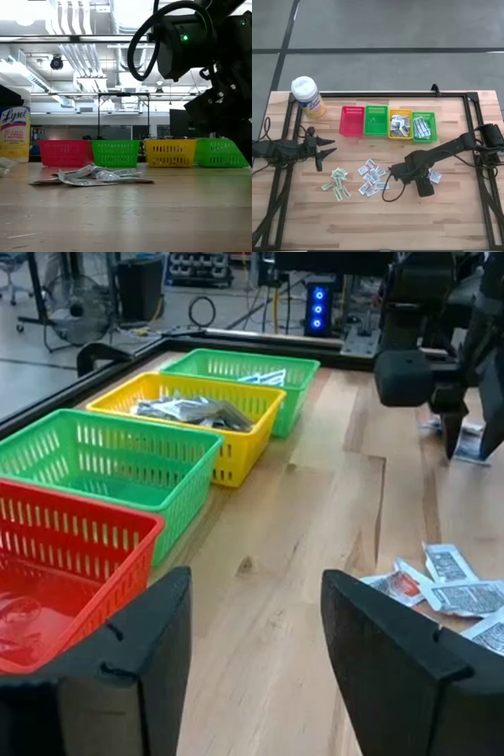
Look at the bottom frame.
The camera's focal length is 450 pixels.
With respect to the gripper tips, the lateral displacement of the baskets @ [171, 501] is 42 millimetres left.
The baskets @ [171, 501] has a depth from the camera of 295 millimetres.
